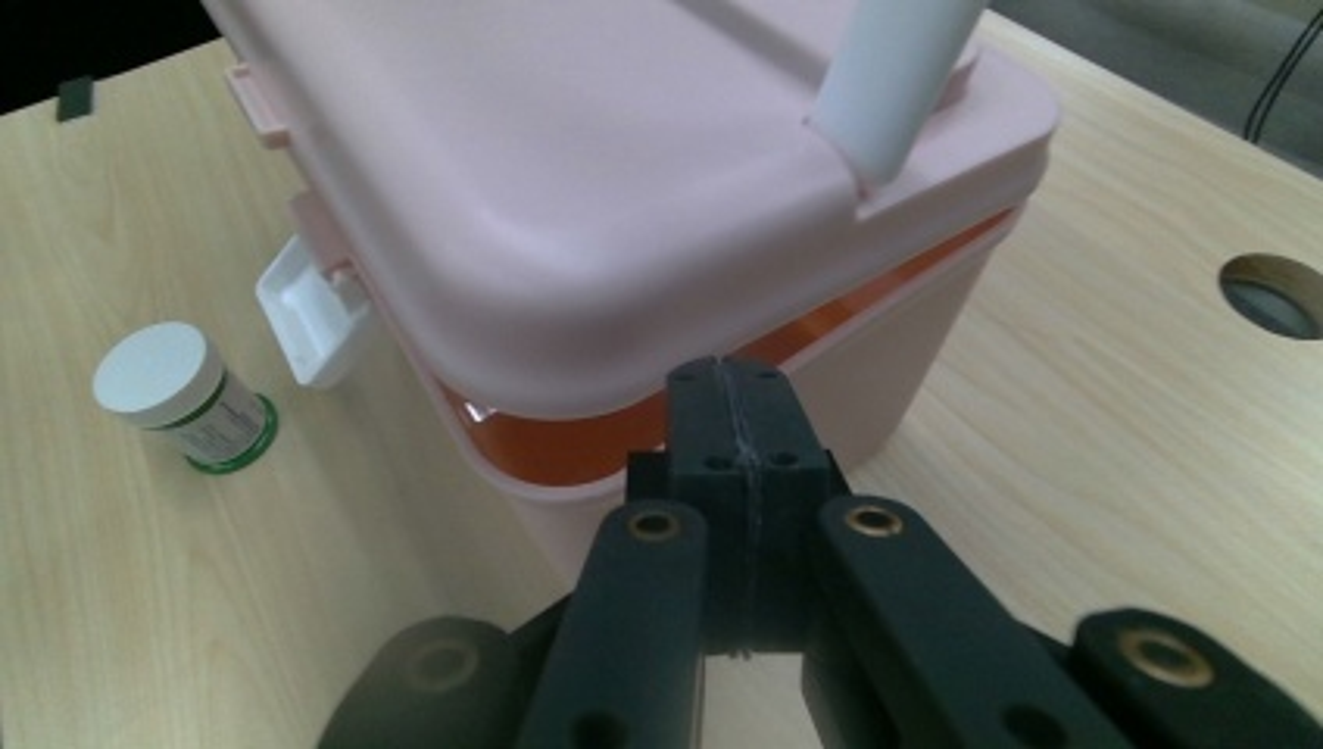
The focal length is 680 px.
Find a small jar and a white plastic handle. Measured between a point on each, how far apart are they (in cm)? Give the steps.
Small jar: pixel (166, 385), depth ≈ 24.3 cm
White plastic handle: pixel (906, 35), depth ≈ 10.2 cm
Difference across the image ≈ 22.2 cm
Depth difference = 24.3 − 10.2 = 14.1 cm
Total distance = √(difference across the image² + depth difference²) = √(22.2² + 14.1²) = 26.3 cm
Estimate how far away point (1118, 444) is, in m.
0.26
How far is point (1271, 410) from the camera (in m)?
0.27
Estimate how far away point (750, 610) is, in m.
0.08
